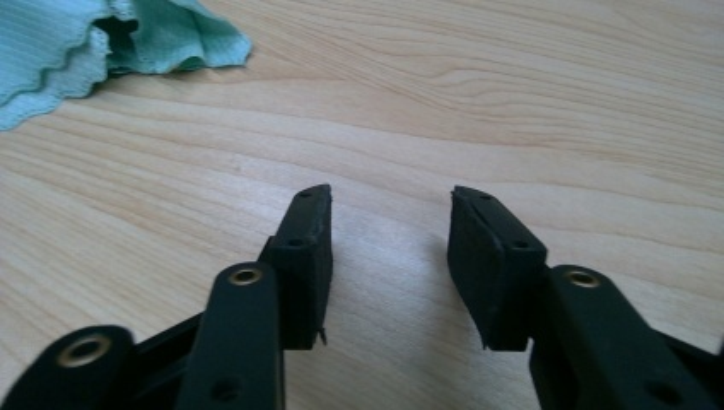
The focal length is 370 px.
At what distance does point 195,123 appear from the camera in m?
0.136

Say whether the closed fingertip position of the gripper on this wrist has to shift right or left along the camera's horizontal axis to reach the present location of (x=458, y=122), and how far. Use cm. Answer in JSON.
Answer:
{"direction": "right", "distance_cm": 2.7}

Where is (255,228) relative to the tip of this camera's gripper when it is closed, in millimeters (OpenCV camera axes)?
(-42, 1, 2)

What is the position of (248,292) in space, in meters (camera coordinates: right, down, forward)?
(-0.020, 0.015, 0.064)

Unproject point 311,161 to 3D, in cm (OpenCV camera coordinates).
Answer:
(-1.7, -1.5, 12.8)

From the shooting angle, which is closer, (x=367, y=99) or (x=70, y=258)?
(x=70, y=258)

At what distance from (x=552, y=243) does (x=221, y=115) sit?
122 millimetres

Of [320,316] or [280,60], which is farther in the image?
[280,60]

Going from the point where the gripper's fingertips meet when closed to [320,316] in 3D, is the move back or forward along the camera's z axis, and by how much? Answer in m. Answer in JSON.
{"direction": "back", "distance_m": 0.034}

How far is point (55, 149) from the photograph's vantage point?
0.425ft

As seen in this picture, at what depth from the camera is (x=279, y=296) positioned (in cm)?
6.8

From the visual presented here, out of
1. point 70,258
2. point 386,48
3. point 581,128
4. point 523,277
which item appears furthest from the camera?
point 386,48

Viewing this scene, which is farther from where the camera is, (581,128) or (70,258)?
(581,128)

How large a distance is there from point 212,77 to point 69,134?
0.055 metres

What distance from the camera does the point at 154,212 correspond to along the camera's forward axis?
4.61 inches

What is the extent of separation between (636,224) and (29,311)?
0.180 metres

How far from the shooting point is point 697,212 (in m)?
0.119

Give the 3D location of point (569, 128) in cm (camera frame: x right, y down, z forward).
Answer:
(7.7, -2.8, 13.7)

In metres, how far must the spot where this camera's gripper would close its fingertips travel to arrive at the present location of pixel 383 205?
0.010

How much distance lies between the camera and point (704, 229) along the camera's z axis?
0.116m

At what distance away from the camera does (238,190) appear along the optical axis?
12.2cm

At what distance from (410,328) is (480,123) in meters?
0.080

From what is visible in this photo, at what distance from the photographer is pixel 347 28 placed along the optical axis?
16.5cm

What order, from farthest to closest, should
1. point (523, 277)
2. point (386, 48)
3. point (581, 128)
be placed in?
point (386, 48), point (581, 128), point (523, 277)

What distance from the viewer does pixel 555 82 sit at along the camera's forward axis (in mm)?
149

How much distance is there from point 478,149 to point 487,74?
0.132 ft

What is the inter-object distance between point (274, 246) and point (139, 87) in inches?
4.53
